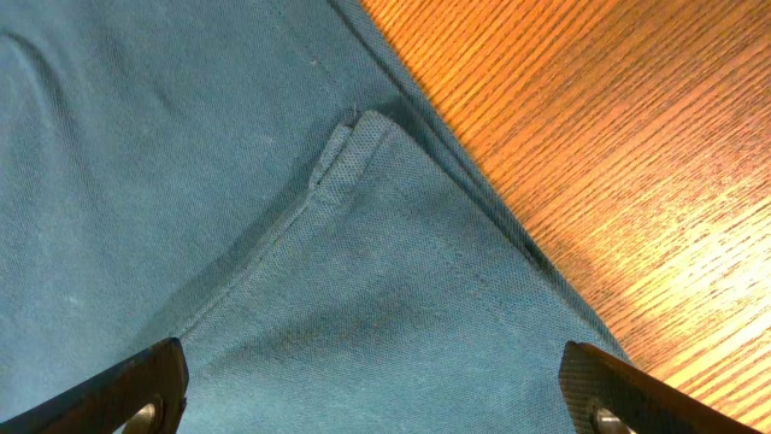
fingertips to the blue fabric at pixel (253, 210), full move in tool frame pls
Answer in a sentence.
In the tool frame, the blue fabric is offset from the fingertips by 5.6cm left, 0.3cm up and 8.4cm forward.
